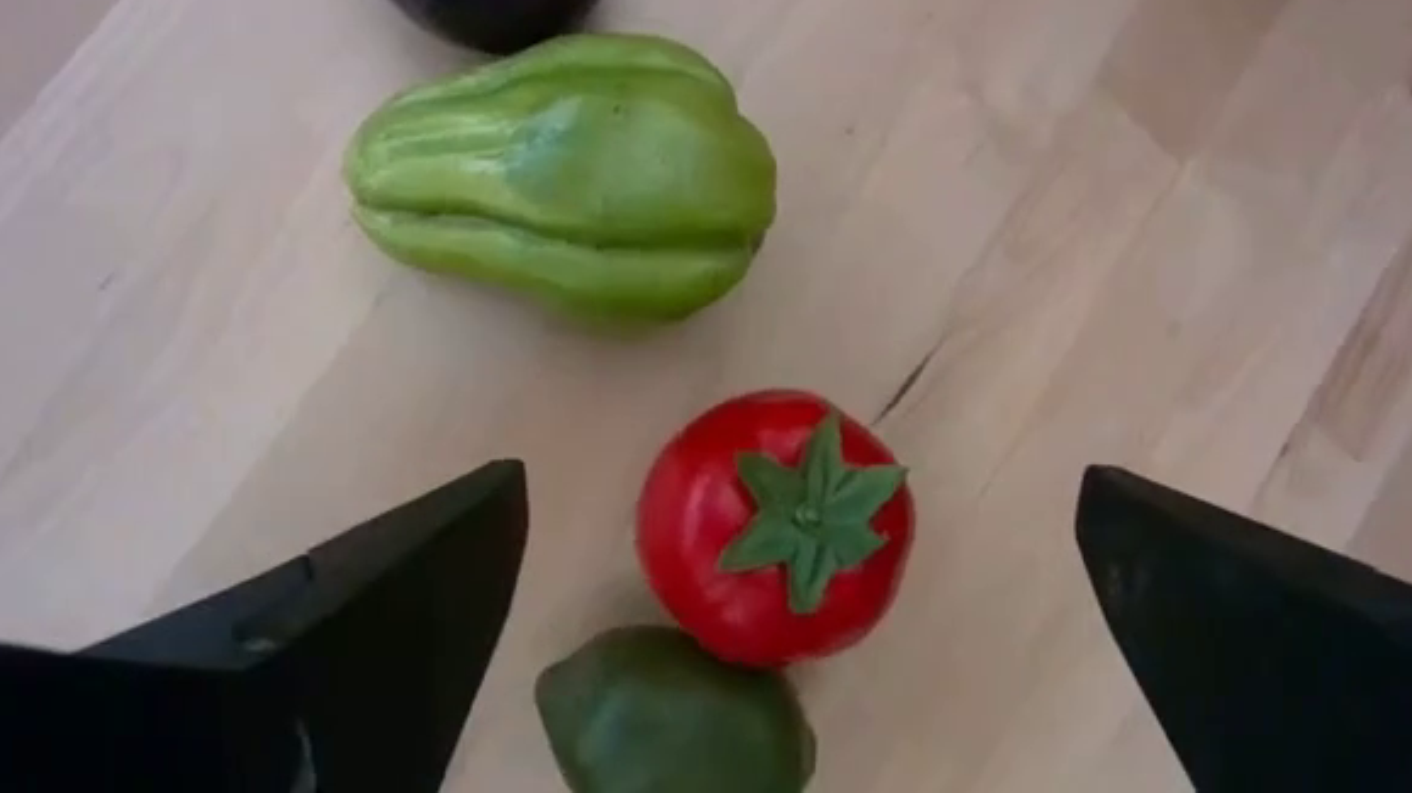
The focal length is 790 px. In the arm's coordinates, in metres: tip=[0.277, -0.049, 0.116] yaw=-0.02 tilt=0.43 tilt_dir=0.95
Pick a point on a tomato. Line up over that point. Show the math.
Tomato: pixel (772, 526)
Going straight down, the gripper lands at: (661, 443)
Offset right in the picture ≈ 0.020 m
Offset up in the picture ≈ -0.016 m
Picture right, in the arm's axes = (cos(yaw), sin(yaw)) = (cos(-0.02), sin(-0.02)) = (1.000, -0.020)
Picture up, in the arm's axes = (-sin(yaw), cos(yaw)) = (0.020, 1.000)
Move = offset right * picture right + offset up * picture up = 0.020 * (1.000, -0.020) + (-0.016) * (0.020, 1.000) = (0.020, -0.016) m
New position = tip + move = (0.277, -0.049) + (0.020, -0.016) = (0.297, -0.065) m
Length of the move = sqrt(0.020^2 + (-0.016)^2) = 0.026 m
Already lined up (within 0.02 m)? 0.026 >= 0.02, so no
